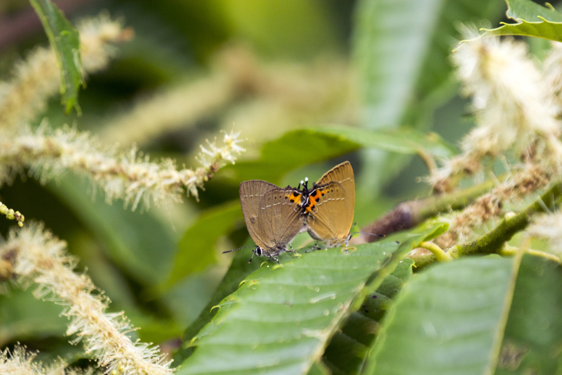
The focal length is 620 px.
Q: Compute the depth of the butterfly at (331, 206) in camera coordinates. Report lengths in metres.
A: 0.156 m
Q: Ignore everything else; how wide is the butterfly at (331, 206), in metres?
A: 0.014 m
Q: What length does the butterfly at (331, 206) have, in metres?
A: 0.020 m
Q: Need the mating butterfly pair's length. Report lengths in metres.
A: 0.035 m
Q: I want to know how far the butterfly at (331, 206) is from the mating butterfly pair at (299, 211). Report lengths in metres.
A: 0.008 m
